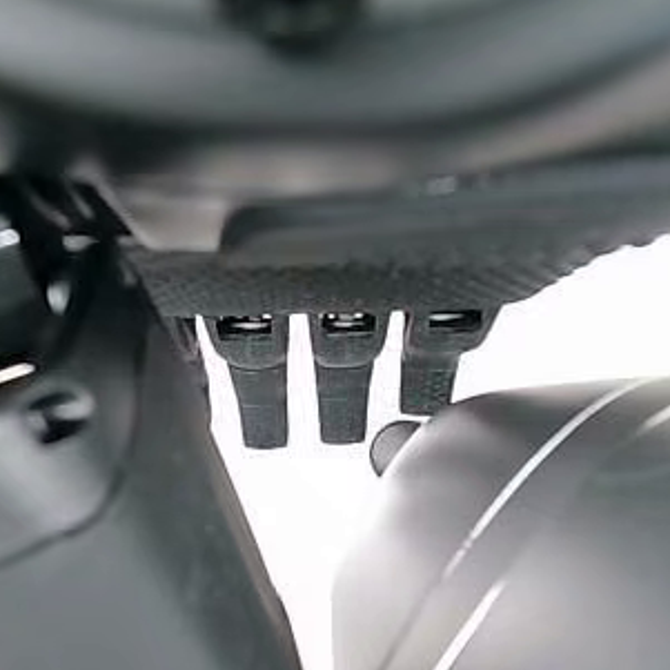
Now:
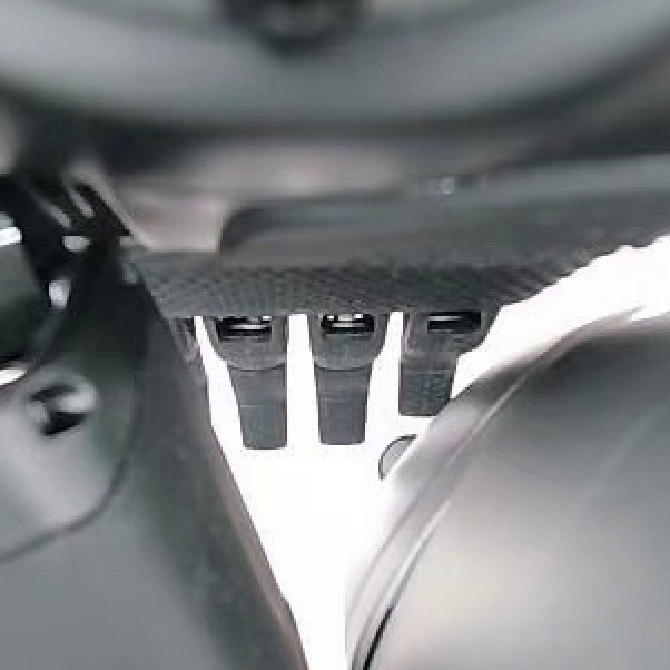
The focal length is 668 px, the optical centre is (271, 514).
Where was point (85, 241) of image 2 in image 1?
on the gripper
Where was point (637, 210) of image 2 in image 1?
on the gripper
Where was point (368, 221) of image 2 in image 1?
on the gripper
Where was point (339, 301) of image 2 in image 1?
on the gripper
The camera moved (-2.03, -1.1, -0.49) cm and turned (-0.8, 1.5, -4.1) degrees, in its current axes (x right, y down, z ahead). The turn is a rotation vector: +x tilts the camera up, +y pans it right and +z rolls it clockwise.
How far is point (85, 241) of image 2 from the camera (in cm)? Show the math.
In image 1: it moves with the camera, so can't triangulate
Depth by eye ≈ 6.2 cm
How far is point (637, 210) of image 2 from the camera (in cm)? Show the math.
In image 1: it moves with the camera, so can't triangulate
Depth by eye ≈ 5.7 cm
